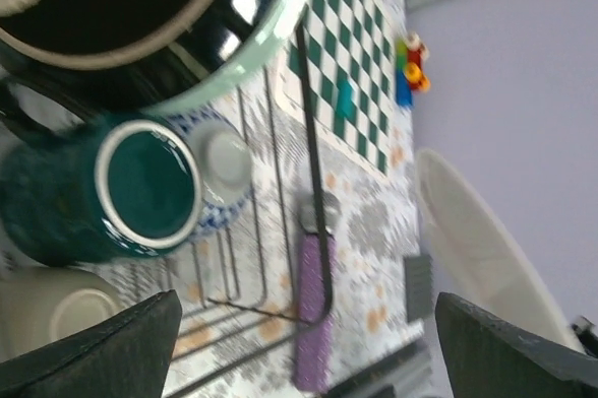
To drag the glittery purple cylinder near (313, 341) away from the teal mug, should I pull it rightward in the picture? yes
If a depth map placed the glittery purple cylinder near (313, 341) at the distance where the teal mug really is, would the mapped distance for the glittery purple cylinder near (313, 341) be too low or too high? too low
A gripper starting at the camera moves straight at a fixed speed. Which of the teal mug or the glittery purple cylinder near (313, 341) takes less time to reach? the teal mug
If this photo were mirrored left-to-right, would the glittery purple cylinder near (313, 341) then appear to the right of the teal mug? no
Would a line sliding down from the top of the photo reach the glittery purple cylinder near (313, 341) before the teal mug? no
